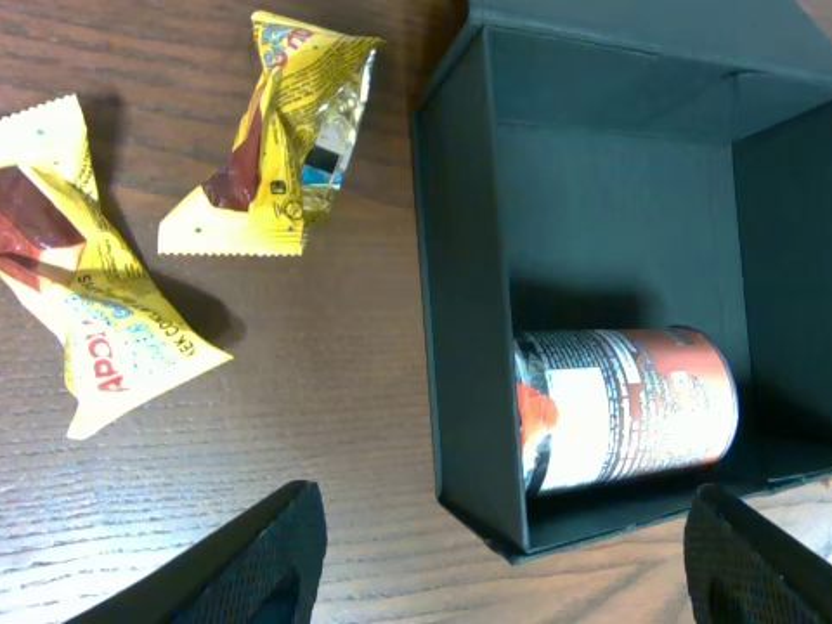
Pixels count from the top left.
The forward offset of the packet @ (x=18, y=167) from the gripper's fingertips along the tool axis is 106 mm.
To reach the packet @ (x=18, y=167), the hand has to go left.
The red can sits 129 mm from the gripper's fingertips.
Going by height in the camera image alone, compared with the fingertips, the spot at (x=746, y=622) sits lower.
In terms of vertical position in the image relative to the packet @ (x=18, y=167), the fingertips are further down.
